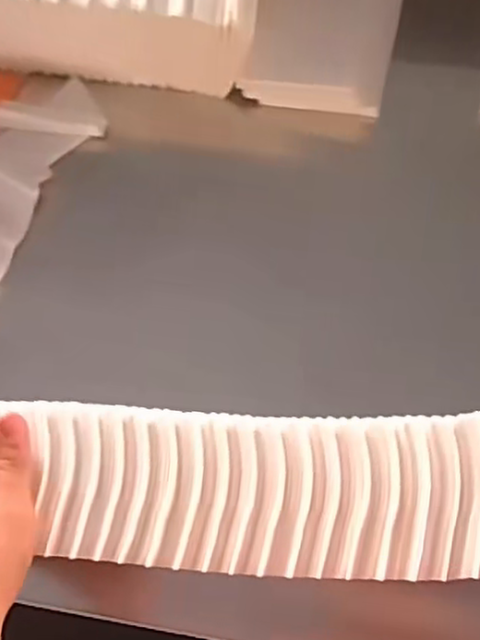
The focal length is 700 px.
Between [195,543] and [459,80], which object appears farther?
[459,80]

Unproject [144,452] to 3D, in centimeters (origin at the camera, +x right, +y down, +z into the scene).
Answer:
(-5.8, 8.2, 42.9)

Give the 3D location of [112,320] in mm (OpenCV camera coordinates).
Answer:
(-104, 5, 602)

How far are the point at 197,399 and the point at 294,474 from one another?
0.679ft

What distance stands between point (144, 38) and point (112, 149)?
9.1cm

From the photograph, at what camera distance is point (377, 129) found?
0.559 m

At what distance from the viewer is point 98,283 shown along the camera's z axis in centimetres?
60.1

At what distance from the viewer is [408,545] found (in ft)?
1.248

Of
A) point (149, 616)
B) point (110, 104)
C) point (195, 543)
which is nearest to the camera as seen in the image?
point (195, 543)

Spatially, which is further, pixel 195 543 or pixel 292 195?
pixel 292 195

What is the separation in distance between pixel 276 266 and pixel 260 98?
123 mm

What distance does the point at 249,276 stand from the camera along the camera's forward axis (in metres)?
0.597

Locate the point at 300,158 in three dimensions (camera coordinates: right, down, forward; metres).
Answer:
(0.049, -0.120, 0.577)

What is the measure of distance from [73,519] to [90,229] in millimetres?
254

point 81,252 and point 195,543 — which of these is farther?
point 81,252

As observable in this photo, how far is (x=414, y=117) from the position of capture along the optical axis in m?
0.550

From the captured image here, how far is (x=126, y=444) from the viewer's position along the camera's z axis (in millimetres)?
432

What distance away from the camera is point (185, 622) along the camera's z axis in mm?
546

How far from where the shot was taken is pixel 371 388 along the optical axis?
1.880ft

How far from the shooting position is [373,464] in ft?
1.303

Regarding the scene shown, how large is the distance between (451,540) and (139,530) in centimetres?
18.6

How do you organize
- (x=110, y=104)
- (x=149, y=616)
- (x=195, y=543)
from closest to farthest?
(x=195, y=543)
(x=149, y=616)
(x=110, y=104)

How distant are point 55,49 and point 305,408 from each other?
0.322m
